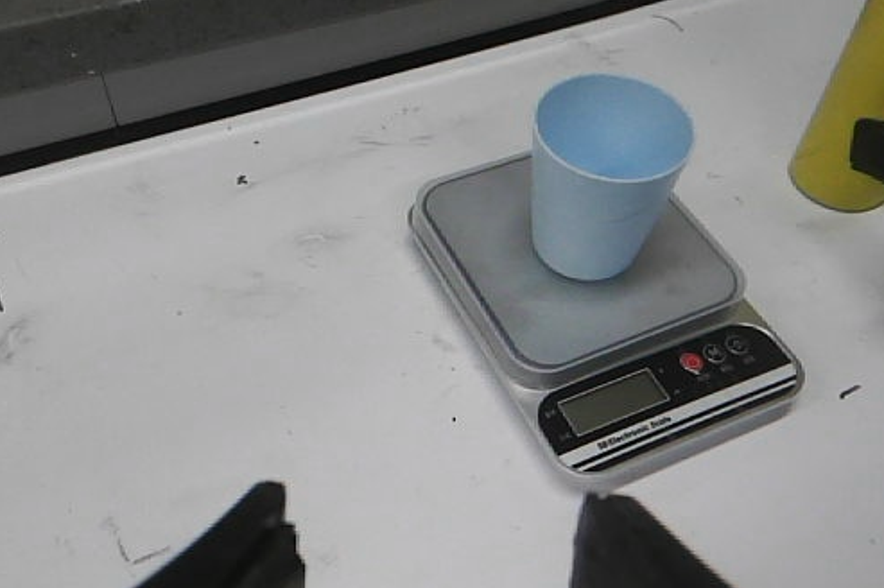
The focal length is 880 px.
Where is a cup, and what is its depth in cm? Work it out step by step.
Location: (614, 137)
Edge pixels: (600, 278), (618, 76)
Size in the image = √((618 − 600)² + (278 − 76)²) = 203 px
Actual size ≈ 9.9 cm
Distance = focal length × actual size / size in the image = 880 × 9.9 / 203 = 42.9 cm
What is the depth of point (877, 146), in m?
0.462
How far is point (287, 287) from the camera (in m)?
0.497
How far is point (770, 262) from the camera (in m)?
0.528
